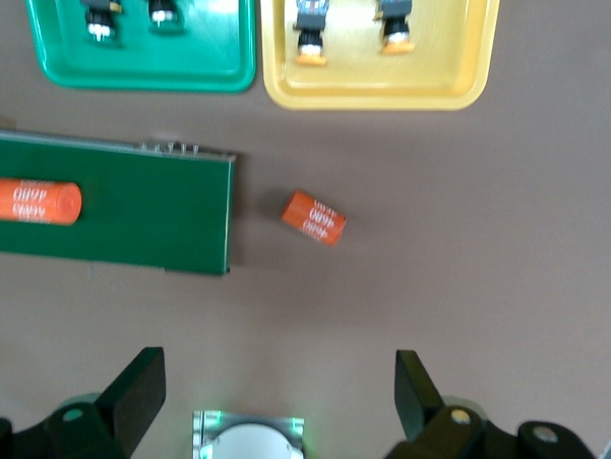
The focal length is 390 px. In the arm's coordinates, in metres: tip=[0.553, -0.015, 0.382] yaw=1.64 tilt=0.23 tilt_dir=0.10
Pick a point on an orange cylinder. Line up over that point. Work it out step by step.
Orange cylinder: at (33, 201)
Spot straight below the gripper: (295, 163)
Error right in the picture: about -0.294 m
Error up in the picture: about -0.017 m
Picture right, in the arm's axes = (cos(yaw), sin(yaw)) = (cos(1.64), sin(1.64)) = (-0.069, 0.998)
Picture up, in the arm's axes = (-sin(yaw), cos(yaw)) = (-0.998, -0.069)
Move = error right * picture right + error up * picture up = -0.294 * (-0.069, 0.998) + (-0.017) * (-0.998, -0.069) = (0.037, -0.292) m
New position = tip + move = (0.553, -0.015) + (0.037, -0.292) = (0.590, -0.307) m
Distance to move = sqrt(0.037^2 + (-0.292)^2) = 0.294 m
Lined up before moving (within 0.02 m)? 0.294 >= 0.02, so no
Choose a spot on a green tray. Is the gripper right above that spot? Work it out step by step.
Green tray: at (199, 57)
Spot straight below the gripper: (295, 163)
Error right in the picture: about -0.113 m
Error up in the picture: about 0.133 m
Picture right, in the arm's axes = (cos(yaw), sin(yaw)) = (cos(1.64), sin(1.64)) = (-0.069, 0.998)
Picture up, in the arm's axes = (-sin(yaw), cos(yaw)) = (-0.998, -0.069)
Move = error right * picture right + error up * picture up = -0.113 * (-0.069, 0.998) + 0.133 * (-0.998, -0.069) = (-0.125, -0.122) m
New position = tip + move = (0.553, -0.015) + (-0.125, -0.122) = (0.428, -0.137) m
Distance to move = sqrt((-0.125)^2 + (-0.122)^2) = 0.175 m
Lined up (within 0.02 m)? 0.175 >= 0.02, so no
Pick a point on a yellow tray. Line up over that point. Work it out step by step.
Yellow tray: at (377, 82)
Spot straight below the gripper: (295, 163)
Error right in the picture: about 0.105 m
Error up in the picture: about 0.101 m
Picture right, in the arm's axes = (cos(yaw), sin(yaw)) = (cos(1.64), sin(1.64)) = (-0.069, 0.998)
Picture up, in the arm's axes = (-sin(yaw), cos(yaw)) = (-0.998, -0.069)
Move = error right * picture right + error up * picture up = 0.105 * (-0.069, 0.998) + 0.101 * (-0.998, -0.069) = (-0.108, 0.098) m
New position = tip + move = (0.553, -0.015) + (-0.108, 0.098) = (0.445, 0.083) m
Distance to move = sqrt((-0.108)^2 + 0.098^2) = 0.146 m
Lined up before moving (within 0.02 m)? 0.146 >= 0.02, so no
